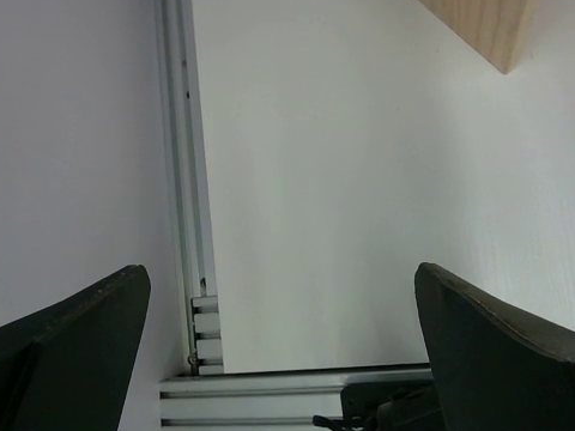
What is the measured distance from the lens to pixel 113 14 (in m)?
0.54

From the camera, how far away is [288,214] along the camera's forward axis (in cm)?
50.2

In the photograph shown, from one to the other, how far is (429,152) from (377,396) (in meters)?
0.24

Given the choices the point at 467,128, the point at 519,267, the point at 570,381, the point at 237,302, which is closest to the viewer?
the point at 570,381

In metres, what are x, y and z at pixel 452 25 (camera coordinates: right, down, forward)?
(0.161, -0.186, 0.460)

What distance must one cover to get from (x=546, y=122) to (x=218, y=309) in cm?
38.3

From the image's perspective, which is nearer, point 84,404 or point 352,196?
point 84,404

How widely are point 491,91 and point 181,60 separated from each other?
365mm

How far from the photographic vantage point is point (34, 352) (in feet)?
0.27

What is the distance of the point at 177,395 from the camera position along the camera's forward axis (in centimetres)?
52.3

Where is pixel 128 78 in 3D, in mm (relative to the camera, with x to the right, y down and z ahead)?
(-188, -162, 549)

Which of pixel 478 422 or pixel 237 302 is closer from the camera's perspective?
pixel 478 422

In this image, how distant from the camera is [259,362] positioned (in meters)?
0.49

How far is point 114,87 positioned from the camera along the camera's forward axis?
0.52 m

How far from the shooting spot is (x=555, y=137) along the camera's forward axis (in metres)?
0.43

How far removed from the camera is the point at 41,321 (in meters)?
0.10

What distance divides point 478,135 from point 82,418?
0.43 meters

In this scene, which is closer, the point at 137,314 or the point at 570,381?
the point at 570,381

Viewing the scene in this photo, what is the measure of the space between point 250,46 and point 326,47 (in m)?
0.09

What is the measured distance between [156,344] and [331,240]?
0.769 ft

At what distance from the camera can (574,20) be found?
1.418 feet

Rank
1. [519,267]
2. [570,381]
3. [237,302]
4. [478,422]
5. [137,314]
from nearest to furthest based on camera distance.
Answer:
1. [570,381]
2. [478,422]
3. [137,314]
4. [519,267]
5. [237,302]

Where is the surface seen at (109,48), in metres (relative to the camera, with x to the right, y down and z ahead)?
(-0.202, -0.189, 0.523)
